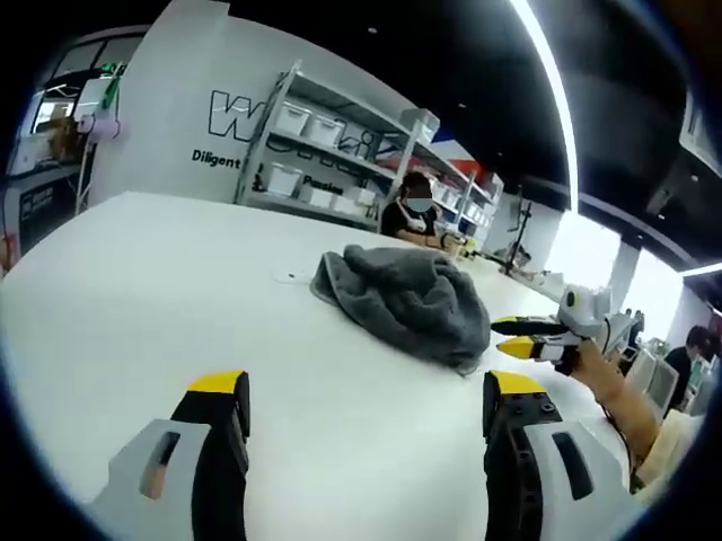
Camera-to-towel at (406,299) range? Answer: Estimated at 0.289 m.
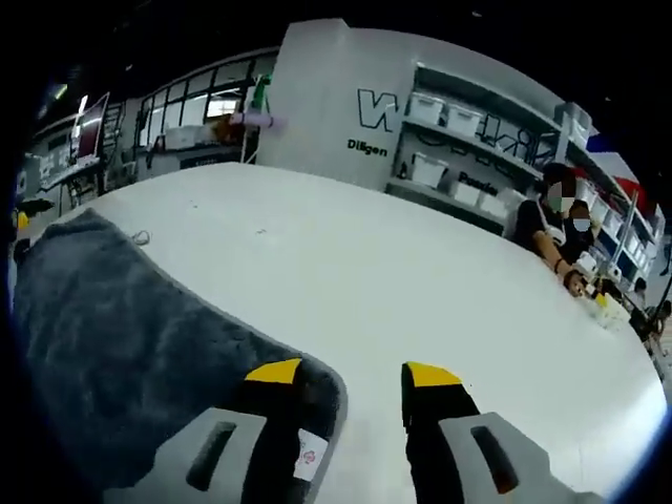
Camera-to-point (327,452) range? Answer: Estimated at 0.102 m.
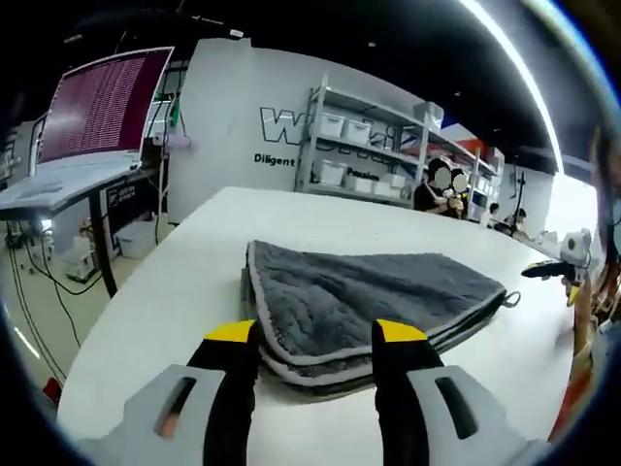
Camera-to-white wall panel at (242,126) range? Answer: Estimated at 2.252 m.
